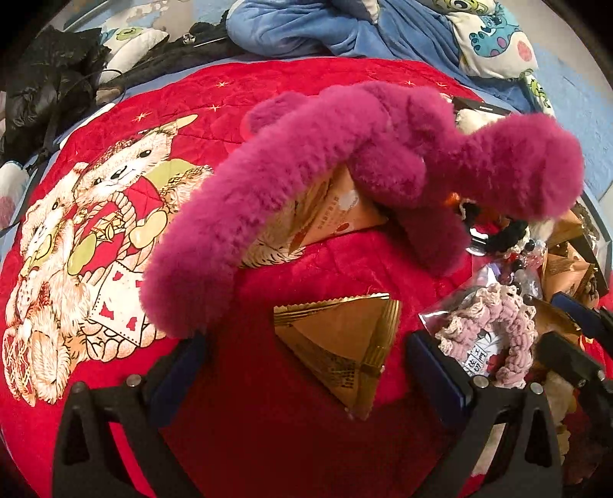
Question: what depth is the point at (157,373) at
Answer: 2.6 in.

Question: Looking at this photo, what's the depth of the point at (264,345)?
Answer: 4.0 in.

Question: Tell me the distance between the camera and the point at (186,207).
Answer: 2.7 in.

